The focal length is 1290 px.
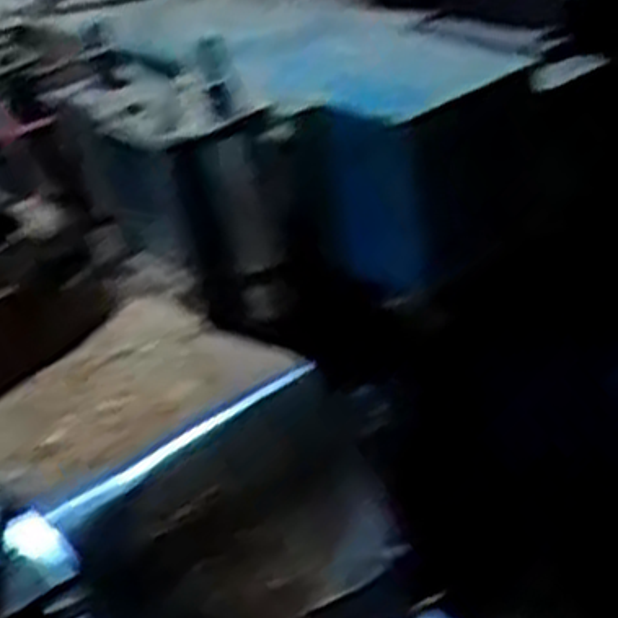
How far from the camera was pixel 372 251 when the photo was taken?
0.970m

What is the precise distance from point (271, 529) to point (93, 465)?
122 mm

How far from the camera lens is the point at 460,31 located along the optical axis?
1.014 m

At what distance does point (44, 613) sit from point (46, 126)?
14.32 inches

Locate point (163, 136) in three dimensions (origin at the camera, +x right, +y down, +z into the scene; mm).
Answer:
(-98, -117, 877)

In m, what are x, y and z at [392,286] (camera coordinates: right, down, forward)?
(0.063, -0.017, 0.975)

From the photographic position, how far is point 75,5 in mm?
1201

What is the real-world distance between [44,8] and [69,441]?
0.546 m

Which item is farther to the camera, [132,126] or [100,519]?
[132,126]

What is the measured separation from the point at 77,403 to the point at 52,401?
0.016m

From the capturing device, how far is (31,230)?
89.0 centimetres

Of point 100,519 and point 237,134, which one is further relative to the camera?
point 237,134

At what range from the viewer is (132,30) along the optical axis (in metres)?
1.147

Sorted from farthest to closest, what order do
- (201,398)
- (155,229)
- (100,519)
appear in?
(155,229) → (201,398) → (100,519)

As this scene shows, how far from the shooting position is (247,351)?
2.737 ft

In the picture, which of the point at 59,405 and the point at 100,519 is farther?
the point at 59,405

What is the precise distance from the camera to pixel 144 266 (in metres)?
0.975

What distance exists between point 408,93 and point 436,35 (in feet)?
0.382

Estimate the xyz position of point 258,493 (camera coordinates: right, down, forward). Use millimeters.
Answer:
(-33, 119, 826)

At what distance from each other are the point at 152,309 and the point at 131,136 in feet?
0.511

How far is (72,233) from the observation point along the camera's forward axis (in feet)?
3.086

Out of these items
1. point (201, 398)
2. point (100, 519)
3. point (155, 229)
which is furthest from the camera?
point (155, 229)

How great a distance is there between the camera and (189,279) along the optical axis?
93.8 centimetres
